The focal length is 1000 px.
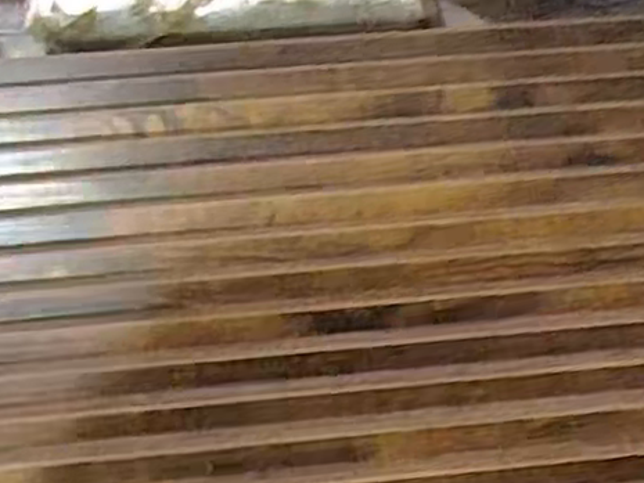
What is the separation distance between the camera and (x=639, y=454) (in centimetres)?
42.3

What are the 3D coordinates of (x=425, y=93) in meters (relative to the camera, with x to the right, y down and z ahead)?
(0.056, -0.080, 0.532)

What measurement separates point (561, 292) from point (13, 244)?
0.26m

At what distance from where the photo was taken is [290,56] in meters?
0.56

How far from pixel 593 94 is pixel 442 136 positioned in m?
0.09

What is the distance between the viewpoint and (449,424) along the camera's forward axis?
1.399 ft

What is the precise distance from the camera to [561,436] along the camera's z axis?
0.42m

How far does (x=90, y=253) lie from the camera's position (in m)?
0.48

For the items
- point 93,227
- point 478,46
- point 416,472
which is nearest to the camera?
point 416,472

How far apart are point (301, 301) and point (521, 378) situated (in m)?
0.10

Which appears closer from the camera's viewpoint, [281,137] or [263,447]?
[263,447]

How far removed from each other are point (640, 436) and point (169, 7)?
0.35m

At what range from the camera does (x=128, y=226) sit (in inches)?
19.30

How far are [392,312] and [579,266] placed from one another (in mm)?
94

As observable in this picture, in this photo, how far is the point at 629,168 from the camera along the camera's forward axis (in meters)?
0.51

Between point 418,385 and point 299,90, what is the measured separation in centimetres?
18.4

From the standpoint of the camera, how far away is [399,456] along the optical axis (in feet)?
1.38

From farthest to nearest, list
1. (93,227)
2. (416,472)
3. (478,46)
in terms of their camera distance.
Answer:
(478,46)
(93,227)
(416,472)

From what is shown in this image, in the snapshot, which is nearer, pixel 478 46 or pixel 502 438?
pixel 502 438

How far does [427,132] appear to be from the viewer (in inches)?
20.39

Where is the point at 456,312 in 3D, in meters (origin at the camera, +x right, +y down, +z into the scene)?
(0.061, 0.032, 0.454)

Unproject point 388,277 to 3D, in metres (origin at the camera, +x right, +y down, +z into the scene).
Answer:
(0.031, 0.017, 0.464)
